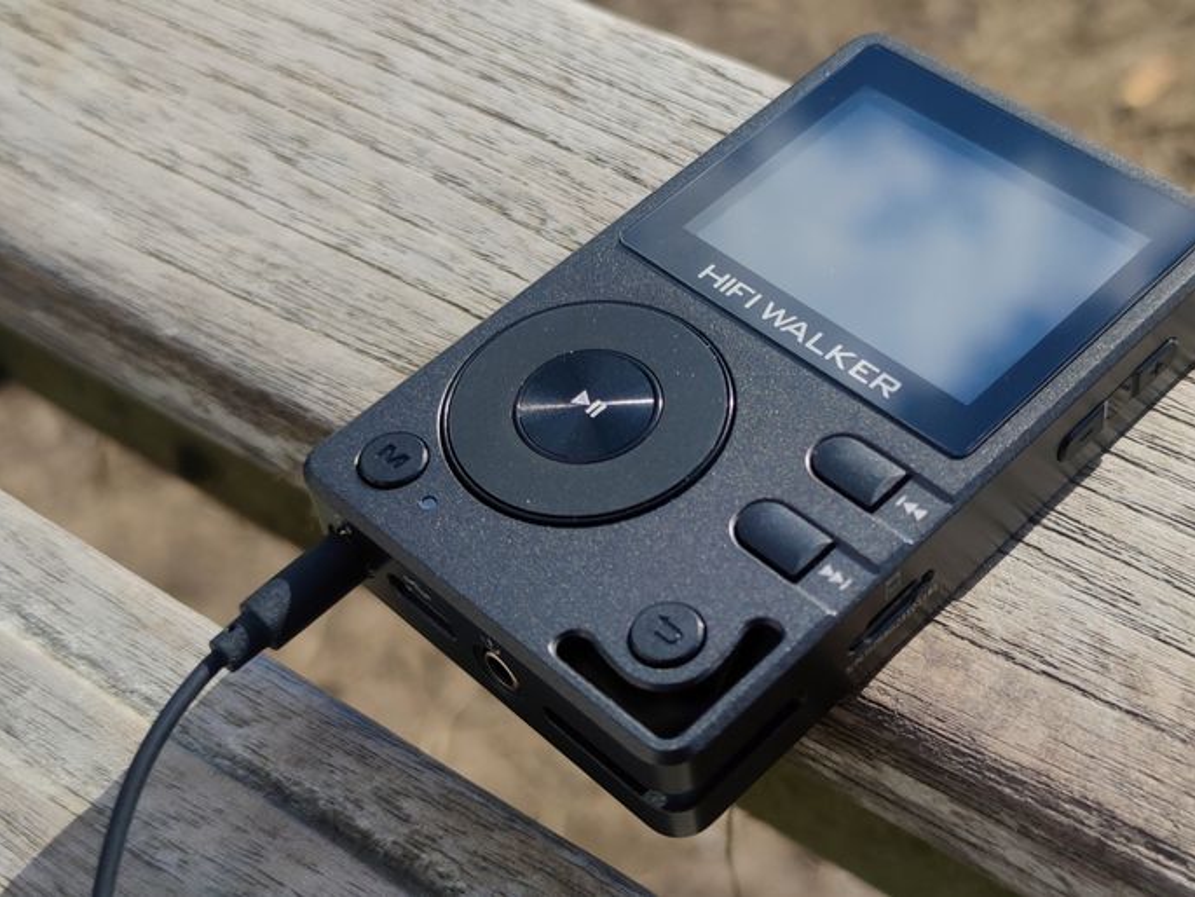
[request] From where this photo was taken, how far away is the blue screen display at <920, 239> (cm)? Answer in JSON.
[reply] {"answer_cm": 32.2}
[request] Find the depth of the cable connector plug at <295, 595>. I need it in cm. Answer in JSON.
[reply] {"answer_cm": 29.9}
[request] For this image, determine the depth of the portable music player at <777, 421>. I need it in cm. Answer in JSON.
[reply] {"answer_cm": 30.4}
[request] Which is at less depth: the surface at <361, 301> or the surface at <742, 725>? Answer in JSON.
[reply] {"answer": "surface at <742, 725>"}
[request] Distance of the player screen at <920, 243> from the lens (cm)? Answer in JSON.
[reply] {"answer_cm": 32.2}
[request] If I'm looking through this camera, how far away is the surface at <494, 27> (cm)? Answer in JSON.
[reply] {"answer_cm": 36.2}
